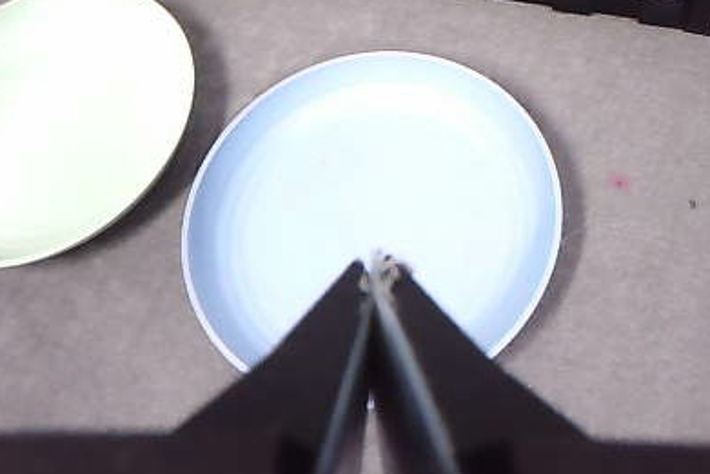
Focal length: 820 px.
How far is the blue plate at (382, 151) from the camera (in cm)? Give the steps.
Actual size ≈ 20.3 cm
Opposite edges: (183, 216), (559, 197)
Apparent size = √((559 - 183)² + (216 - 197)²) = 376 px
Distance = focal length × actual size / apparent size = 820 × 20.3 / 376 = 44.3 cm
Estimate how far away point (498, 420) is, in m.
0.083
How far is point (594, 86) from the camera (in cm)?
46.5
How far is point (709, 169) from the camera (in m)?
0.427
